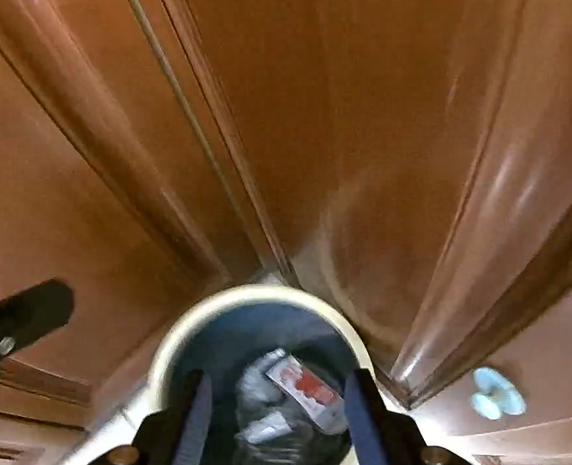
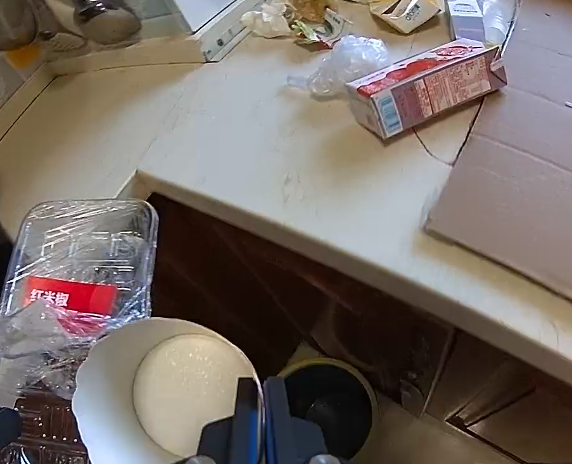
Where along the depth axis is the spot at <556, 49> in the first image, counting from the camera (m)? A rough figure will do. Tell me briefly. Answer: I'd estimate 0.06m.
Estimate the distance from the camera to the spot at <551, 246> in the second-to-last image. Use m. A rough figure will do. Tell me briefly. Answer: About 0.09m from the camera.
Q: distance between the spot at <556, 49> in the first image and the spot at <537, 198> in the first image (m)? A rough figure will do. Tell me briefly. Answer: My estimate is 0.04m.
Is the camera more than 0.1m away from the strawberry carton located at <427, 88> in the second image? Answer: yes
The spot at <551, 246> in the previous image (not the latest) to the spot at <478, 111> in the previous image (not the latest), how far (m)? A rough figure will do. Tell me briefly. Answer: That's roughly 0.04m.
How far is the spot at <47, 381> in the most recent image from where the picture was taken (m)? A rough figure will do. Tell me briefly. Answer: Around 0.15m.
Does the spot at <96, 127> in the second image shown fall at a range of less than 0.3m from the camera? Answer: no
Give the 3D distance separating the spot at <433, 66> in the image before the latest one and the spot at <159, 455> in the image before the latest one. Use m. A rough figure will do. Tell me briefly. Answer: ~0.11m
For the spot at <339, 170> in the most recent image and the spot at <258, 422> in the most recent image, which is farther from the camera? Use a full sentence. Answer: I'd go with the spot at <339, 170> in the most recent image.
